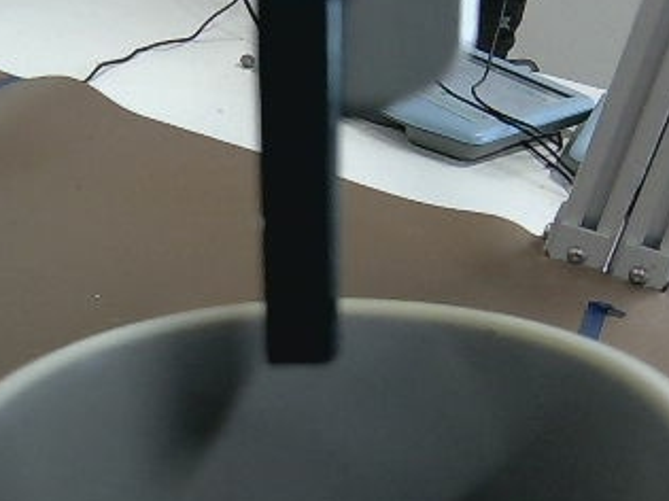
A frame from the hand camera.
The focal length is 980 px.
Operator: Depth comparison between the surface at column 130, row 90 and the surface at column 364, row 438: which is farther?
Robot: the surface at column 130, row 90
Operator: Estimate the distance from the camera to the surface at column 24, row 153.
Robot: 22.2 inches
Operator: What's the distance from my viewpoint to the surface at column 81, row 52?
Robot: 40.6 inches
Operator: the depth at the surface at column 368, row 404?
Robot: 5.8 inches
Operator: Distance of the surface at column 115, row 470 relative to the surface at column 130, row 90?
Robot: 33.9 inches
